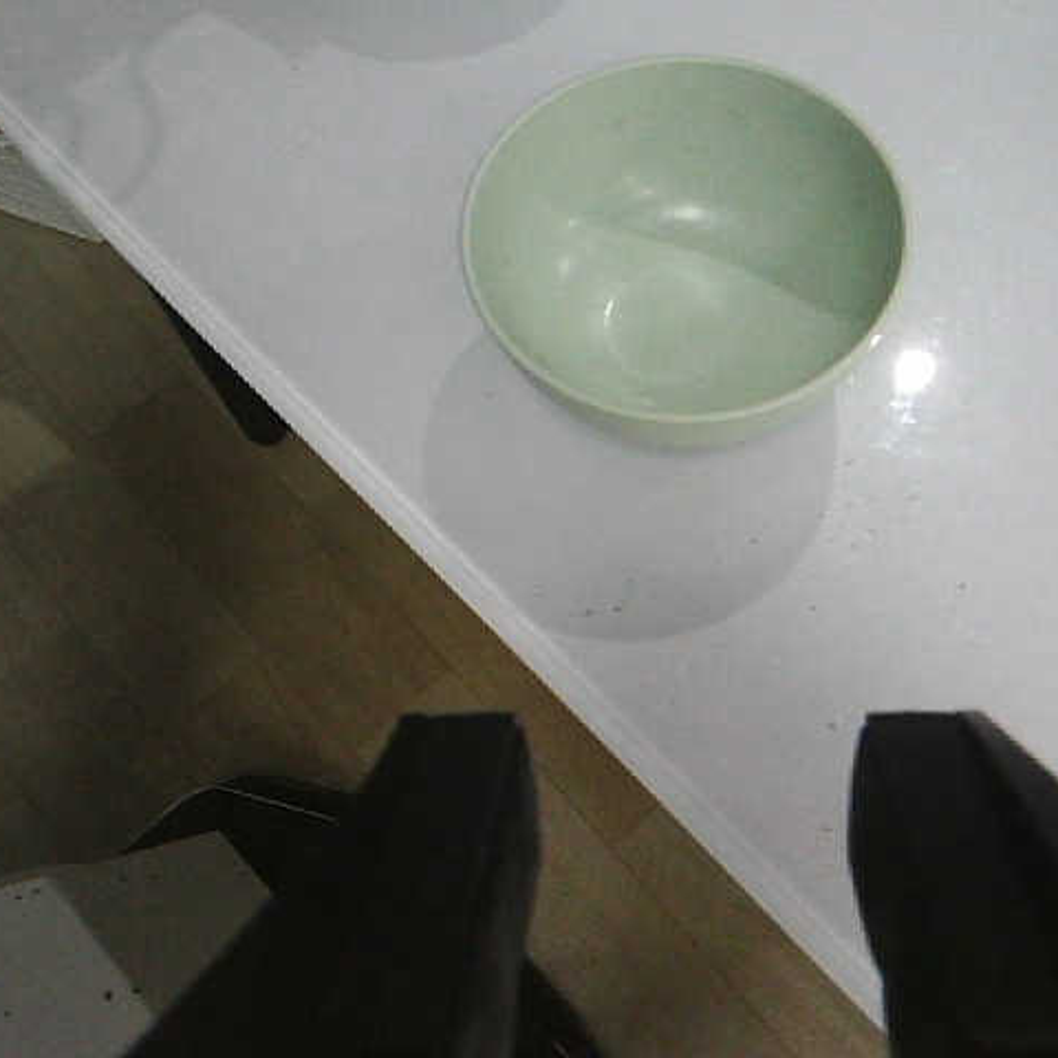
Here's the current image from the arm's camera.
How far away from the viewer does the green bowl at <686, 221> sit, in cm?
I'd say 37.4 cm.
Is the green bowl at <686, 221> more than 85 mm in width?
yes
